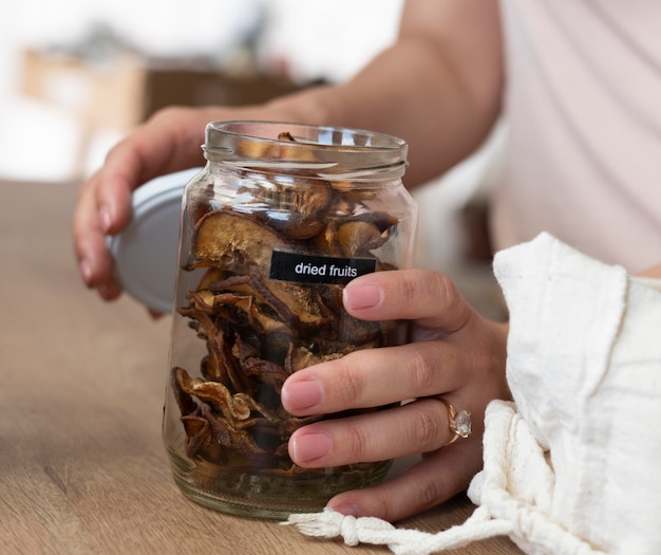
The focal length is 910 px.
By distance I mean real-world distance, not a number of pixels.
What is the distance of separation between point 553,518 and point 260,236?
0.20 m

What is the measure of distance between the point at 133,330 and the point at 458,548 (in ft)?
1.61

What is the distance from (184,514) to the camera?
500 mm

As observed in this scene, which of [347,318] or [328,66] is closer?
[347,318]

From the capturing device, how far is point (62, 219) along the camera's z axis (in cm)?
131

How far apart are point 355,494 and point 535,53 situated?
0.71 m

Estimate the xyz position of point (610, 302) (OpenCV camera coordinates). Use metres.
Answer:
(0.13, 0.01, 0.41)

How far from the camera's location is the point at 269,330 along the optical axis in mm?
468

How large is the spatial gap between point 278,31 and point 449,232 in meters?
2.44

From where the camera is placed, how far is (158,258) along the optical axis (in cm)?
74

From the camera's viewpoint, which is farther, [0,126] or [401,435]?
[0,126]

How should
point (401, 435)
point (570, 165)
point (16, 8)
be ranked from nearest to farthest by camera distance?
point (401, 435)
point (570, 165)
point (16, 8)

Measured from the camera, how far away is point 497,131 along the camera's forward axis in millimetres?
2551

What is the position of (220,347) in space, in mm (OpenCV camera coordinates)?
(-58, 36, 475)

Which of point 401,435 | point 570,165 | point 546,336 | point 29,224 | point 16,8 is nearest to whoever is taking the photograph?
point 546,336

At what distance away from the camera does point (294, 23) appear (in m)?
4.82

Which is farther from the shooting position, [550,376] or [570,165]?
[570,165]

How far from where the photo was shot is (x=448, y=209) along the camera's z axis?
2932 mm

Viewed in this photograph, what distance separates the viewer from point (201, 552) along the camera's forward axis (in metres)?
0.46

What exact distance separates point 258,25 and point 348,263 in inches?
182

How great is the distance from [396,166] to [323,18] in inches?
177

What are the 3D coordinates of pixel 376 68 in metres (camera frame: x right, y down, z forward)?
(0.06, -0.25, 1.10)

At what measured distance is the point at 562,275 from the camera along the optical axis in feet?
1.36
